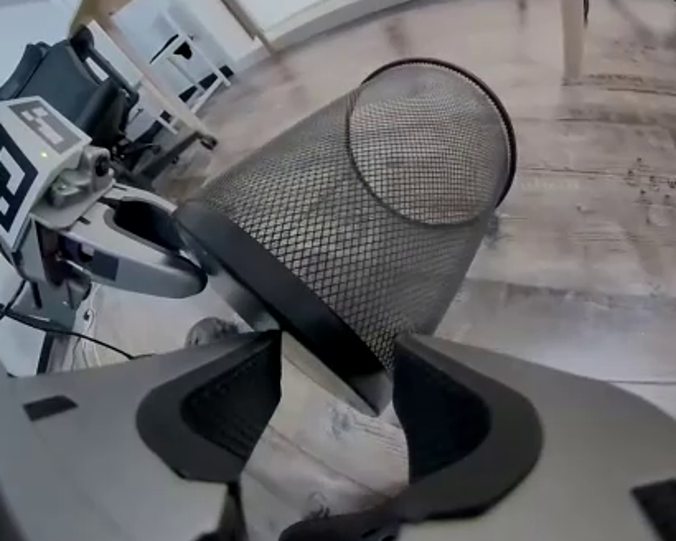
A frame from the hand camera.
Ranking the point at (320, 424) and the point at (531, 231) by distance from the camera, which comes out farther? The point at (320, 424) sits farther back.
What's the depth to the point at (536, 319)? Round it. Depth: 26 cm.
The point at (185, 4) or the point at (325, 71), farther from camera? The point at (185, 4) is further.
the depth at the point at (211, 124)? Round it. Close to 105 cm.
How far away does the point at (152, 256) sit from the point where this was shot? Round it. It's about 14 cm away.
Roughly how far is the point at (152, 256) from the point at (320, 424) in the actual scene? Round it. Roughly 33 cm.
